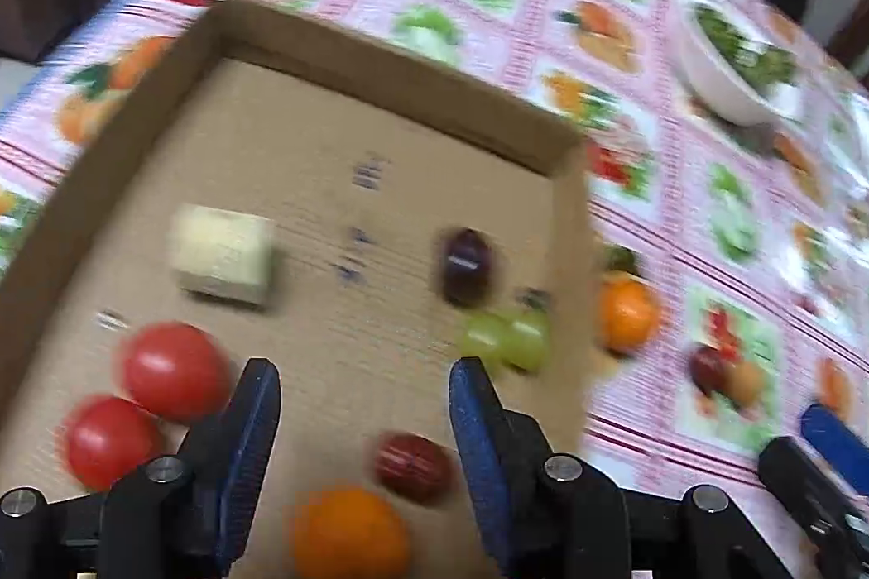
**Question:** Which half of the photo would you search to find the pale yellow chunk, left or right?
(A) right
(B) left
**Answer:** (B) left

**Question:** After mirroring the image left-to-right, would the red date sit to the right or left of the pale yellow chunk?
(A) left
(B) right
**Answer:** (A) left

